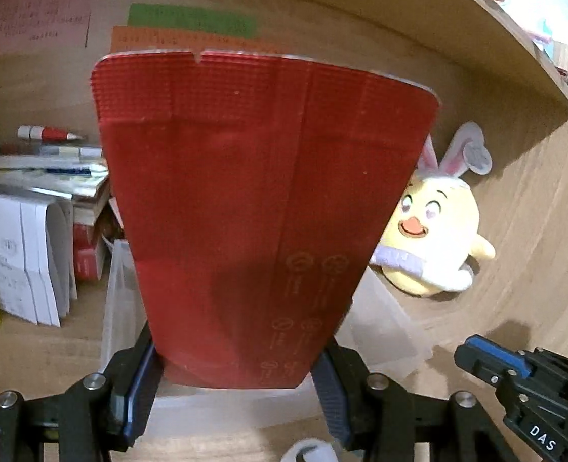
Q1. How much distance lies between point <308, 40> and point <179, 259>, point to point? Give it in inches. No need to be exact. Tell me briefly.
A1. Best guess: 14 in.

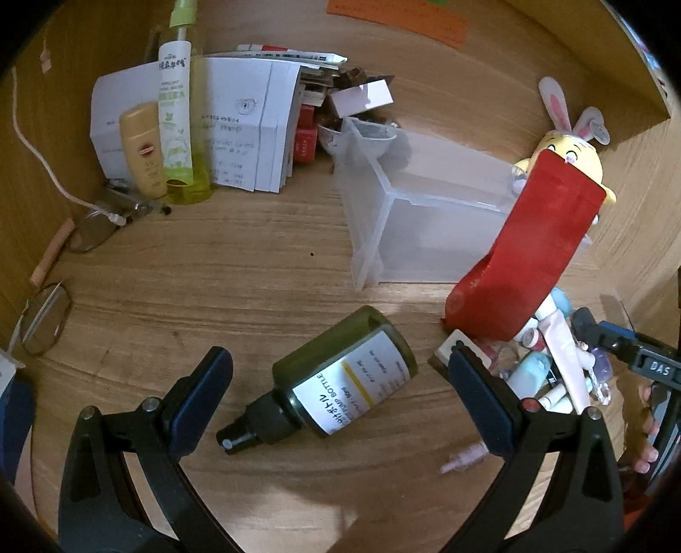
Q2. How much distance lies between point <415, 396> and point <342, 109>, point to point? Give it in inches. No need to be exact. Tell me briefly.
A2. Best guess: 12 in.

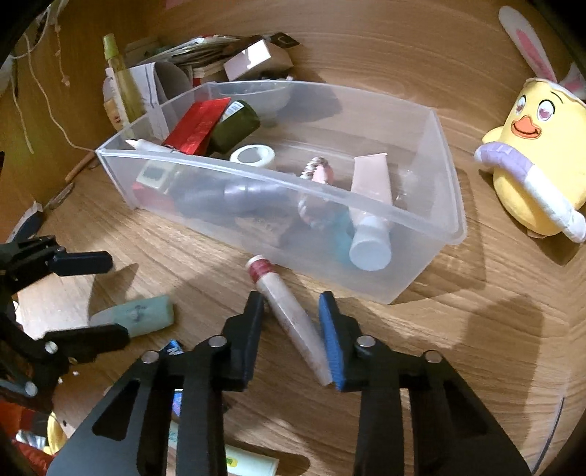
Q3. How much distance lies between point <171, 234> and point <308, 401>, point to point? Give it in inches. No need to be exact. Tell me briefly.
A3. Best guess: 6 in.

